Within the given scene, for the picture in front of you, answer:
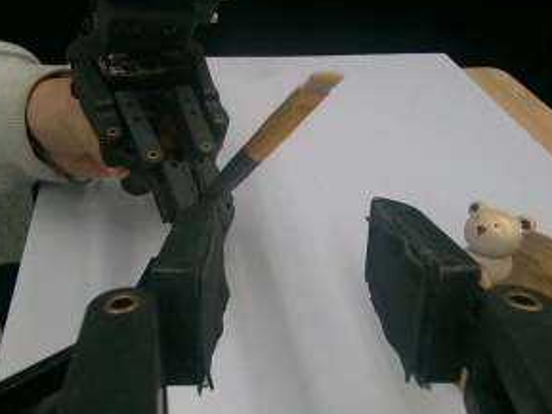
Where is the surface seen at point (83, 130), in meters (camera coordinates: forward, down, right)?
(0.226, -0.042, -0.107)

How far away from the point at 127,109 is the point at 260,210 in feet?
0.534

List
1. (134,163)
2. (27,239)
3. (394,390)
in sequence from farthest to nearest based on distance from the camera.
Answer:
1. (27,239)
2. (394,390)
3. (134,163)

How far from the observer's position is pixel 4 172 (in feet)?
0.908

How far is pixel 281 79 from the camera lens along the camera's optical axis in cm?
49.9

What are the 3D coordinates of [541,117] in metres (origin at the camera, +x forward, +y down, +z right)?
(0.534, -0.113, 0.334)

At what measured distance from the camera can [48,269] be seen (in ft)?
0.920

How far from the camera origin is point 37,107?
25.0cm

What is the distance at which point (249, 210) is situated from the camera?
34.0cm

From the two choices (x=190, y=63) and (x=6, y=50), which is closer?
(x=190, y=63)

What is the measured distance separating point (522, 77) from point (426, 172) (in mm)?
1264

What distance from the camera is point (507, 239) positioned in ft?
0.694

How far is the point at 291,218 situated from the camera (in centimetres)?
34.0

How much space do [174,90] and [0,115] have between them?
0.124 meters

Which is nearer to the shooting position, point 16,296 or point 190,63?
point 190,63

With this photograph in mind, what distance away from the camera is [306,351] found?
0.860ft

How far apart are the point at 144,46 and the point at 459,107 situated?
1.302 ft

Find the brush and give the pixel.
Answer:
(285, 121)
